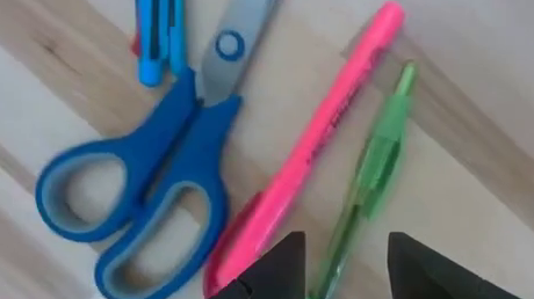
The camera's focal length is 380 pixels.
When shrinking the frame from the right edge only, which survives the crop longest, the green pen at [376, 162] or the pink highlighter at [247, 235]?

the pink highlighter

Which direction, right or left, is a sideways-moving arm going if it passes over the green pen at [376, 162] before the blue scissors at [183, 132]?

left

Is the blue scissors at [183, 132] lost if only the right half of the frame is kept?

yes

